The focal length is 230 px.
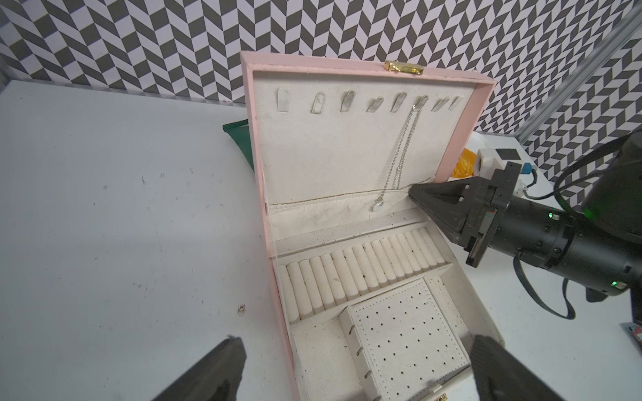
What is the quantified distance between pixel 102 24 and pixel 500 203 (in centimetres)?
59.5

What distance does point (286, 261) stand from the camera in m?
0.282

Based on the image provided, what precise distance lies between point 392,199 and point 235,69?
0.383m

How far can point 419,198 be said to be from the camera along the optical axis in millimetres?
291

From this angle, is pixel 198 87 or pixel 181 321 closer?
pixel 181 321

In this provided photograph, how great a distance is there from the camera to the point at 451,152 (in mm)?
283

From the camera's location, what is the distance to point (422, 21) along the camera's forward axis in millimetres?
448

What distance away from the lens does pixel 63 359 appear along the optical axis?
0.791 ft

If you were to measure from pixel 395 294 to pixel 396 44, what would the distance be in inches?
17.79

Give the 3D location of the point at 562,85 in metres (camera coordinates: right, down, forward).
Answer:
(0.685, -0.309, 0.619)

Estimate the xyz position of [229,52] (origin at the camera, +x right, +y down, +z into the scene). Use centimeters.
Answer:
(-16.4, -25.1, 44.9)

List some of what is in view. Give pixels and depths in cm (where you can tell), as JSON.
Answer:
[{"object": "chain", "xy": [404, 149]}, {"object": "perforated panel", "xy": [404, 332], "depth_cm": 25.6}]

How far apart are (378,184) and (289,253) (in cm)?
13.5

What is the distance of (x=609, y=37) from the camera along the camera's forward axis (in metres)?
0.528

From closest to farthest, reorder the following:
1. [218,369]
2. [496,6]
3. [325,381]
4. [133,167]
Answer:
1. [218,369]
2. [325,381]
3. [133,167]
4. [496,6]

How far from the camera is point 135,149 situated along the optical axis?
1.293 feet

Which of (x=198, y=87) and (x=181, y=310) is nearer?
(x=181, y=310)

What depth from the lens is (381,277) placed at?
0.950ft
